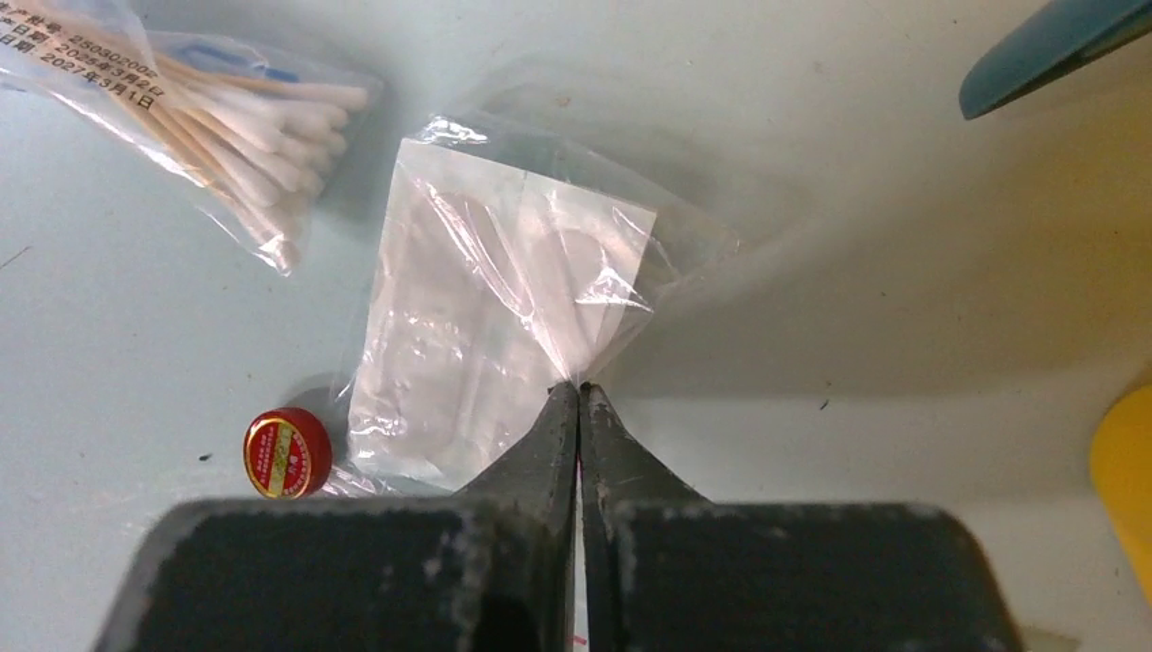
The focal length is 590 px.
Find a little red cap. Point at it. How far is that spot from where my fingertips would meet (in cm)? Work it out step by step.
Where the fingertips would meet: pixel (578, 395), depth ≈ 14.9 cm
Little red cap: pixel (285, 440), depth ≈ 15.6 cm
Forward = object depth − fingertip depth = 15.6 − 14.9 = 0.7 cm
Right of the fingertips ≈ -7.9 cm
Down from the fingertips ≈ 1.3 cm
Distance = √(forward² + right² + down²) = √(0.7² + (-7.9)² + 1.3²) = 8.0 cm
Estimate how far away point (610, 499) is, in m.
0.08
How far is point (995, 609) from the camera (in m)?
0.03
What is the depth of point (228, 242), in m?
0.16
